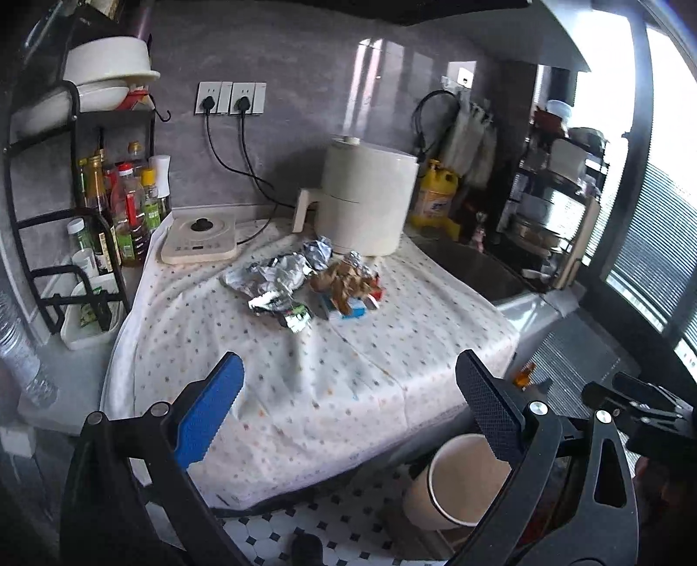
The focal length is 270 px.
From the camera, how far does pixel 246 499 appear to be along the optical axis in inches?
13.22

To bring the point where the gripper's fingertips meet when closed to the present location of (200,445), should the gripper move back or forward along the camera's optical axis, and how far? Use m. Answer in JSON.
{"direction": "back", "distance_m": 0.061}

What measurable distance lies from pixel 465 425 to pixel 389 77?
1.341 metres

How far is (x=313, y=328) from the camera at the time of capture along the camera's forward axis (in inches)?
16.25

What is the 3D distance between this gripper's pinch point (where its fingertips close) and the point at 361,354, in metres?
0.266

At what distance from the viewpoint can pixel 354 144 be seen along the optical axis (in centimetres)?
51.1

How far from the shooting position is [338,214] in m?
0.582

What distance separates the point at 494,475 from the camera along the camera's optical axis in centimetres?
46.7

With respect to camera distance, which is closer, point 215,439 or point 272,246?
point 215,439

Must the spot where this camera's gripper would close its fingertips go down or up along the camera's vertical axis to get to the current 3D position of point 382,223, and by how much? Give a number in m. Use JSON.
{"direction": "up", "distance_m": 0.162}

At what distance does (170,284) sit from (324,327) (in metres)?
0.300

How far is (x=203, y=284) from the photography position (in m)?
0.437

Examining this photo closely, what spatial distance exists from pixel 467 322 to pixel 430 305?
0.276 ft

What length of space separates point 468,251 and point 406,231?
0.796 ft

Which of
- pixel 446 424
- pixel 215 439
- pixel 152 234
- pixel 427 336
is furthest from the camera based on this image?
pixel 446 424

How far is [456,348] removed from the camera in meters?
0.423

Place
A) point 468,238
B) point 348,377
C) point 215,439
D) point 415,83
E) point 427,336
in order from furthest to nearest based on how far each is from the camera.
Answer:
point 468,238, point 415,83, point 427,336, point 348,377, point 215,439

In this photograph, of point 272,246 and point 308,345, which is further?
point 272,246

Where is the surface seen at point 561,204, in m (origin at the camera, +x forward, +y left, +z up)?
(0.721, -0.780, 0.273)

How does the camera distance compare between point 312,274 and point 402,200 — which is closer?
point 312,274

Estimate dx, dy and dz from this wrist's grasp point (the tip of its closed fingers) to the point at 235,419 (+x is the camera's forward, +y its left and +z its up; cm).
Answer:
(12.8, 12.9, -12.6)

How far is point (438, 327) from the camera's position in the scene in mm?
467

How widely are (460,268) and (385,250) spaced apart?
1.340 ft

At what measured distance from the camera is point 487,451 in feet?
1.630

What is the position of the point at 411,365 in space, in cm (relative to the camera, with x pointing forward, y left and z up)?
(37.9, -9.4, -13.0)

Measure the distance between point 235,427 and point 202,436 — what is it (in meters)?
0.227

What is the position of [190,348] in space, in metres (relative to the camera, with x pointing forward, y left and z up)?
(0.325, 0.224, -0.098)
